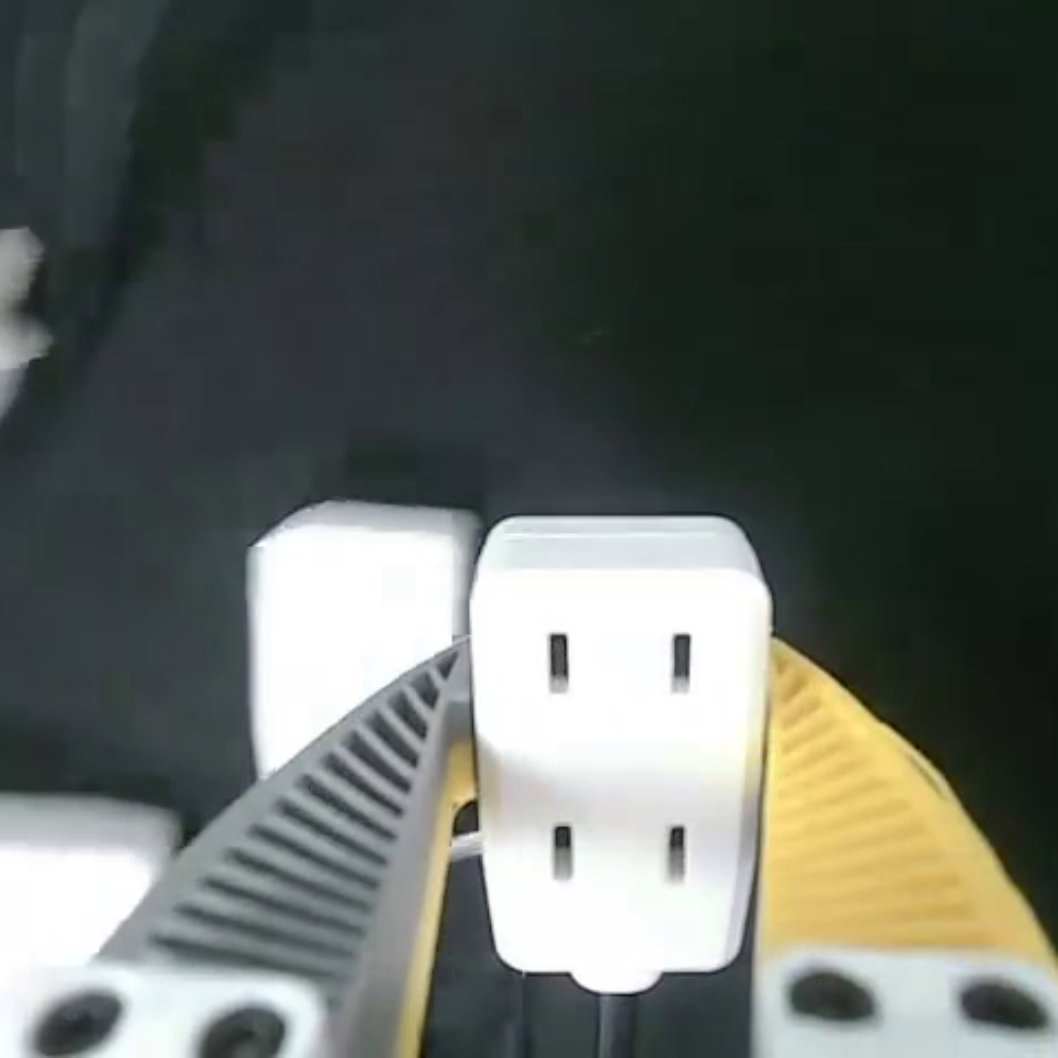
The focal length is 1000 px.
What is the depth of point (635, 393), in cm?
16.6
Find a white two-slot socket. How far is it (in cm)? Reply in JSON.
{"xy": [620, 629], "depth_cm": 11.1}
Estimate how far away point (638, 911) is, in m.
0.120
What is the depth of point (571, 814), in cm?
11.6
